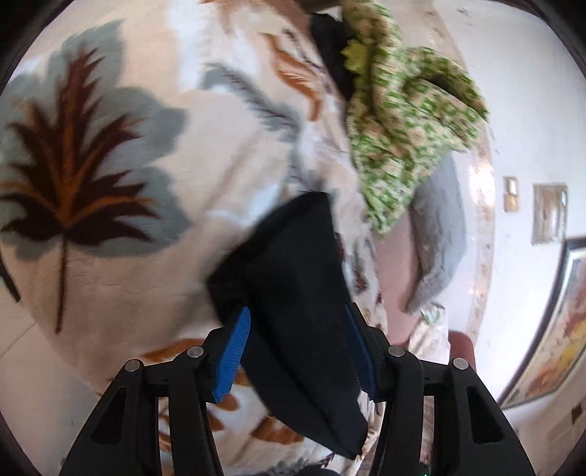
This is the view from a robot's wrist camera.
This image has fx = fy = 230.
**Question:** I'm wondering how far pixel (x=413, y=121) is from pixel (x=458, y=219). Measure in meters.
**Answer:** 0.524 meters

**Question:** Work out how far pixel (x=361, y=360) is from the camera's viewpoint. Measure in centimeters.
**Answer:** 8.4 centimeters

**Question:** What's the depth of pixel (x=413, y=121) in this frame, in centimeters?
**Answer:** 39.0 centimeters

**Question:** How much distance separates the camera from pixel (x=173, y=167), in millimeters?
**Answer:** 107 millimeters

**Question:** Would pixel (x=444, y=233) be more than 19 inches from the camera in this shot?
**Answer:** Yes

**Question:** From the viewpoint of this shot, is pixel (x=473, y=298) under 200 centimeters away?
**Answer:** Yes

